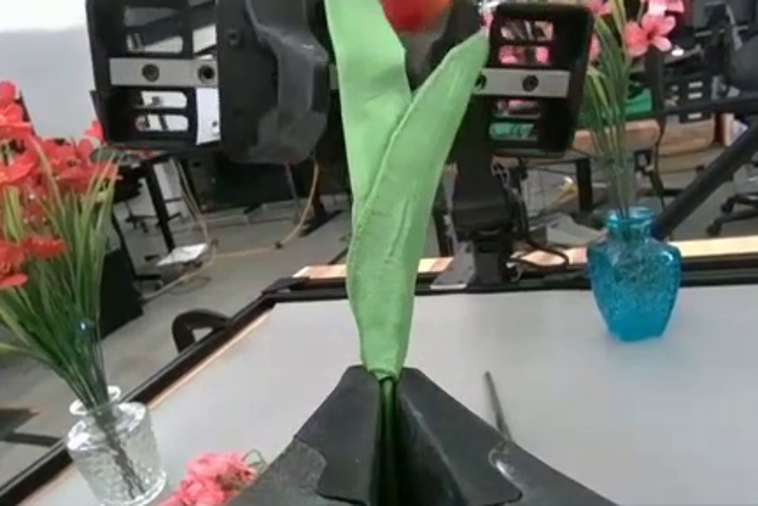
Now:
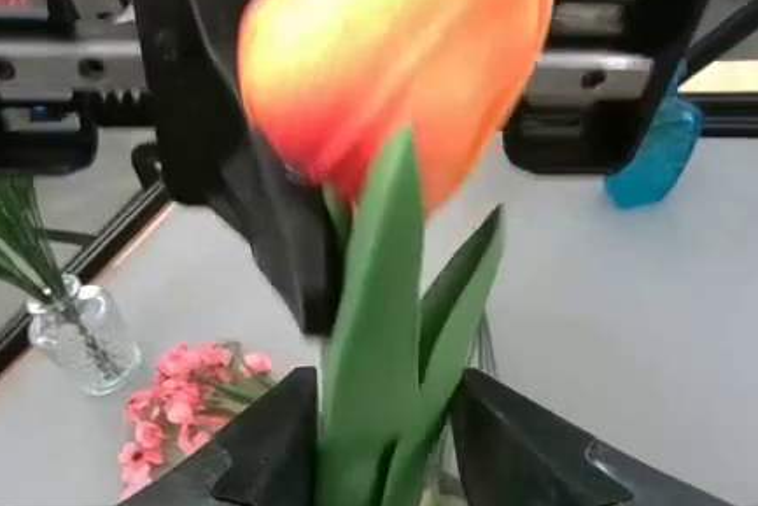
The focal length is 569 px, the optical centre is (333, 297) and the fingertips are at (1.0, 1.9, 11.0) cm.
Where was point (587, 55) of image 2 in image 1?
[524, 71]
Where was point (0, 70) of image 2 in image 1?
[150, 73]
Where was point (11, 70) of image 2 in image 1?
[157, 73]
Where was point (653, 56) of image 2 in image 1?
[570, 69]
